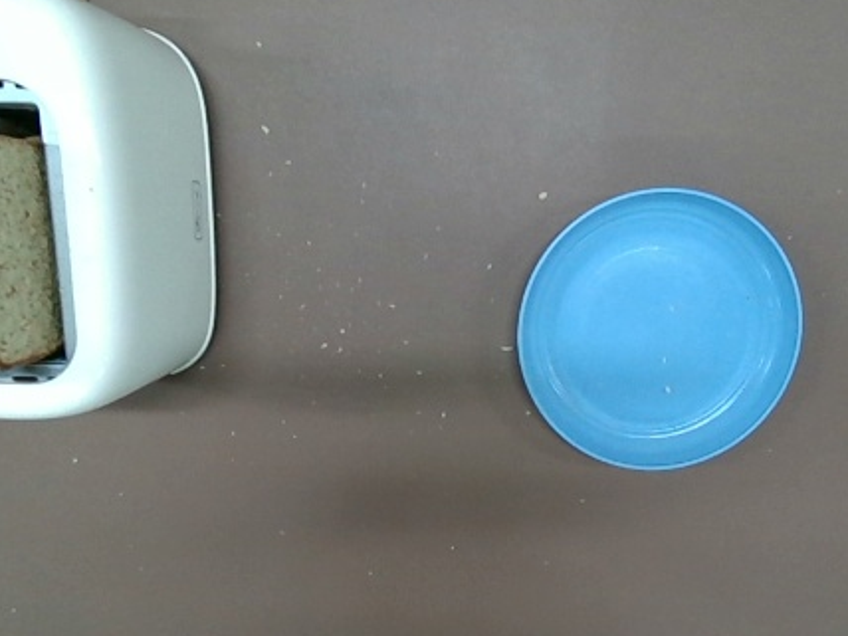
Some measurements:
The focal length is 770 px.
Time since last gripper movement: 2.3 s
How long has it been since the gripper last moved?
It has been 2.3 seconds since the gripper last moved.
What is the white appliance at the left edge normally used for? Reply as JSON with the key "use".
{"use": "toasting bread"}
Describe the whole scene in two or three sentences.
A white toaster with a slice of bread in its slot is partly in view at the left edge of a brownish-grey surface. An empty blue plate, apart from a few crumbs, sits on the right. More pale crumbs are scattered across the surface.
Which of the blue plate at (658, 327) or the white toaster at (145, 167) is the shorter distance from the camera? Format: JSON
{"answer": "white toaster"}
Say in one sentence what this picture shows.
The picture shows a top-down view of a blue plate and part of a white toaster holding bread, on a brownish-grey surface with crumbs.
Let's figure out how wide the blue plate at (658, 327) is. (Unit: millimeters) Format: JSON
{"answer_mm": 199}
